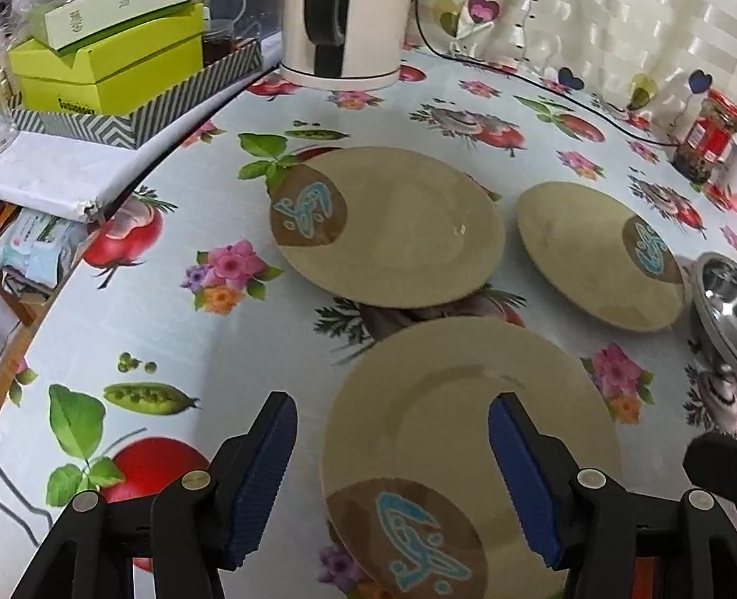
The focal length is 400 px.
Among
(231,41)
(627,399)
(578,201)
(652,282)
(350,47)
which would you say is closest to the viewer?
(627,399)

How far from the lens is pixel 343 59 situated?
36.0cm

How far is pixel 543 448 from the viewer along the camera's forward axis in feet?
0.28

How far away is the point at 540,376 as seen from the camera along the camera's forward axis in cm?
19.4

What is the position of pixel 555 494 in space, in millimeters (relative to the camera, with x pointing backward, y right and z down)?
(-69, 38, 41)

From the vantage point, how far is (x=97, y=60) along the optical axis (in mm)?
246

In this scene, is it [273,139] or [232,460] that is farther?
[273,139]

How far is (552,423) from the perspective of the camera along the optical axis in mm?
182

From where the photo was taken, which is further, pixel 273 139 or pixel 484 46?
pixel 484 46

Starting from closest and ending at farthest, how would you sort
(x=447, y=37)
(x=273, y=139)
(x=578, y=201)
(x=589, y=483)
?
(x=589, y=483), (x=578, y=201), (x=273, y=139), (x=447, y=37)

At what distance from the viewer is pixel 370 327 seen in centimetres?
21.6

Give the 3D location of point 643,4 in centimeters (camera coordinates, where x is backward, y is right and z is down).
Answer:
(-35.2, 39.0, -42.9)

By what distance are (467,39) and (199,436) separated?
24.10 inches

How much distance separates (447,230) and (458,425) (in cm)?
12.9

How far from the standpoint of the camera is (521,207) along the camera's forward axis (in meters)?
0.27

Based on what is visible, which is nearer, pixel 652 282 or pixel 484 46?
pixel 652 282

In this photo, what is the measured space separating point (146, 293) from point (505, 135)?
35.3cm

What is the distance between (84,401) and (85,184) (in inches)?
8.04

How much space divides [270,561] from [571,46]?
66.1 cm

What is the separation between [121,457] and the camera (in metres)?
0.16

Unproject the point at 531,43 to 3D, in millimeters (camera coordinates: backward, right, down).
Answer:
(-464, 234, -377)

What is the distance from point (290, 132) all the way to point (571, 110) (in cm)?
39.1

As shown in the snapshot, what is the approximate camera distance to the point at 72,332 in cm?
19.1
